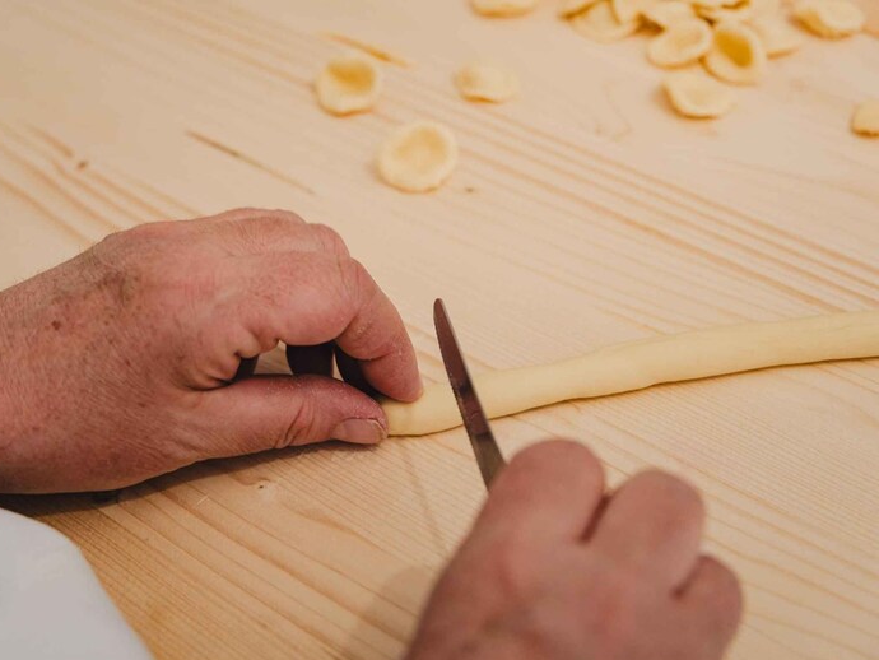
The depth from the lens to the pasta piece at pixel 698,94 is 0.532 m.
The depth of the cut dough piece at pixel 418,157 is 0.524 m.
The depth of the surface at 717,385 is 0.449 m.
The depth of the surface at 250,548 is 0.418 m.
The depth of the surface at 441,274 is 0.487 m.
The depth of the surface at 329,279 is 0.393 m.
